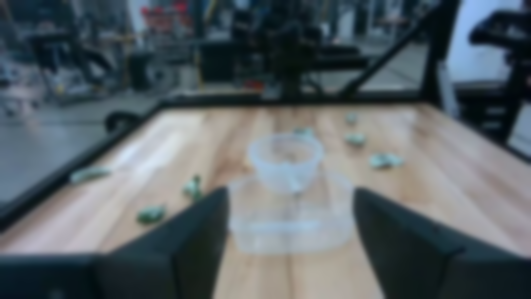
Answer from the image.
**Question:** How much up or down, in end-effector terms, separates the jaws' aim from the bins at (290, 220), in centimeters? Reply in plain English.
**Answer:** On the wrist cam picture, the bins at (290, 220) are away from where the fingers aim, vertically, by 13 cm down.

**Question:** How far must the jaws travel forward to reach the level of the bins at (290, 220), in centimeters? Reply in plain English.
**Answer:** Only counting the approach direction, the bins at (290, 220) are forward of the fingertip plane by 17 cm.

